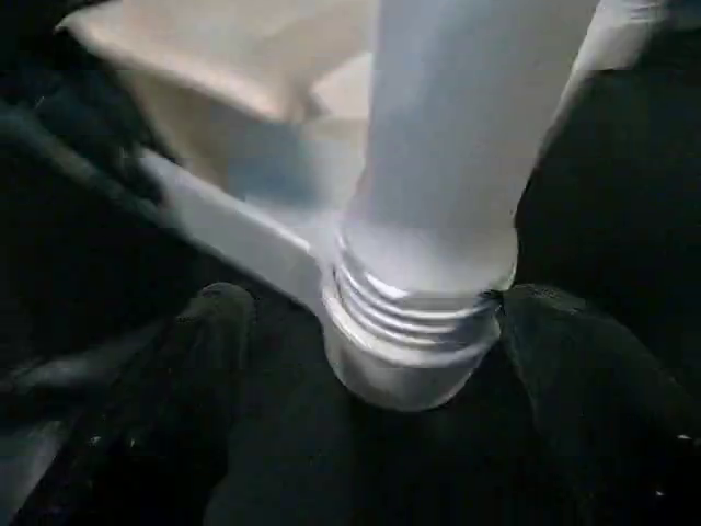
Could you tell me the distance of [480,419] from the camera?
0.143 meters

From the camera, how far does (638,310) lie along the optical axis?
0.173 metres

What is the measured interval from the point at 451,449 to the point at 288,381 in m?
0.058

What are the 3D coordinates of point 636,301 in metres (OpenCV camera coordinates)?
(0.119, 0.014, 0.176)

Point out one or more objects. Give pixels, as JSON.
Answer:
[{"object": "socket", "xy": [406, 367]}]

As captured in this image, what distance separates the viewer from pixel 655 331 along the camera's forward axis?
0.546ft

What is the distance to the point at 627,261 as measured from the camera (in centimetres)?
19.2

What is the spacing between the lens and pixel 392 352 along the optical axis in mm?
107

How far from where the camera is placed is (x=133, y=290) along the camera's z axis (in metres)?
0.171

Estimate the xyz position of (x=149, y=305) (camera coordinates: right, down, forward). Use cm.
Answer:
(-7.8, 1.5, 16.7)

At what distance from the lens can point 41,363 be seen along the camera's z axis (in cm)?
14.6

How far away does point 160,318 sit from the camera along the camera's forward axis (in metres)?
0.163
